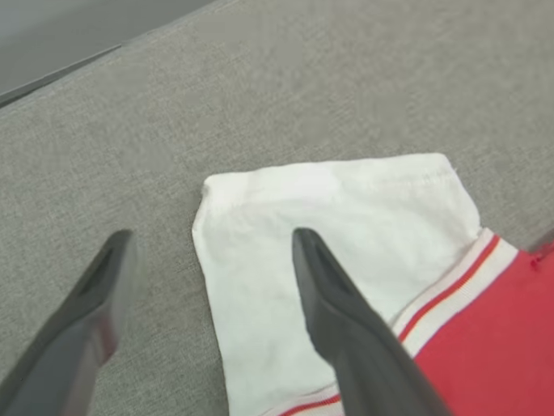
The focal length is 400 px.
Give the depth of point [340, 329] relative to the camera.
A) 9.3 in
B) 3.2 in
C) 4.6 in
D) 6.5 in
B
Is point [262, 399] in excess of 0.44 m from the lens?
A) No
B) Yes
A
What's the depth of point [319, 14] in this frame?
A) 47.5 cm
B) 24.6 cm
B
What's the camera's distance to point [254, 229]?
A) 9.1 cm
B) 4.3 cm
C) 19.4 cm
C
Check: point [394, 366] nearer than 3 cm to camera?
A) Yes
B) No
B
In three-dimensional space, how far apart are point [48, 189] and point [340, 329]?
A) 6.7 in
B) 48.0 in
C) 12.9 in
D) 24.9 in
A
